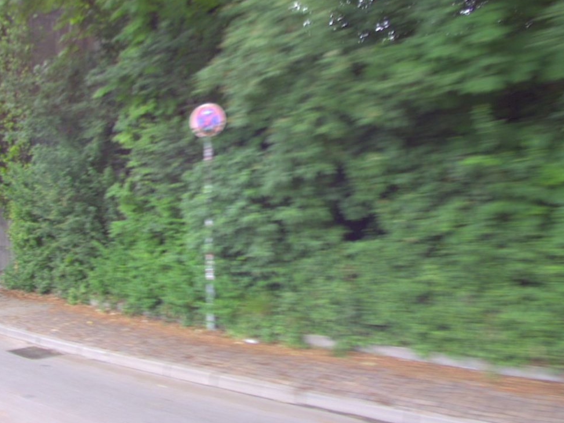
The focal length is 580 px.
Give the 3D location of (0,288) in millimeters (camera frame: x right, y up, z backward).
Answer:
(-6436, -1709, -12470)

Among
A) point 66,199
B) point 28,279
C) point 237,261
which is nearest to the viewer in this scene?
point 237,261

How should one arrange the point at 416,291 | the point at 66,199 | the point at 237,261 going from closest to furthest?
the point at 416,291
the point at 237,261
the point at 66,199

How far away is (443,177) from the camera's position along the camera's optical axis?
20.3 feet

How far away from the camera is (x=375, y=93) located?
19.6 ft

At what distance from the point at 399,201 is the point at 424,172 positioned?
425 mm

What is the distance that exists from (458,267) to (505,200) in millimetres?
769

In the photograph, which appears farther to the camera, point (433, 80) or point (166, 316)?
point (166, 316)

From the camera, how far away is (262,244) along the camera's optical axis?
23.6ft

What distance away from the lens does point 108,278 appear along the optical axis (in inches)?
375

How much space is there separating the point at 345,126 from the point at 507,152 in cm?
154

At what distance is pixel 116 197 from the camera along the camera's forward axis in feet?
31.0

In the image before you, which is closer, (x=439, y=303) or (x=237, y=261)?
(x=439, y=303)

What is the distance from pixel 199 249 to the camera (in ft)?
26.0

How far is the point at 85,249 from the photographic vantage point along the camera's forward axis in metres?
9.89

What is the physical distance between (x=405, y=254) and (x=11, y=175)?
37.2ft

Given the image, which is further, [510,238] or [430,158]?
[430,158]

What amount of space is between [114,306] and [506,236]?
20.2 feet

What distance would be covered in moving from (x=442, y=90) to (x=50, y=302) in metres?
8.27

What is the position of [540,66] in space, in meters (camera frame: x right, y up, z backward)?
(2.32, 1.27, -5.68)

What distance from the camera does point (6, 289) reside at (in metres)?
12.2

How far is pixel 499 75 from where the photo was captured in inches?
214

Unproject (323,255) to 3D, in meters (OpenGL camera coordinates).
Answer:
(0.46, -0.50, -6.81)
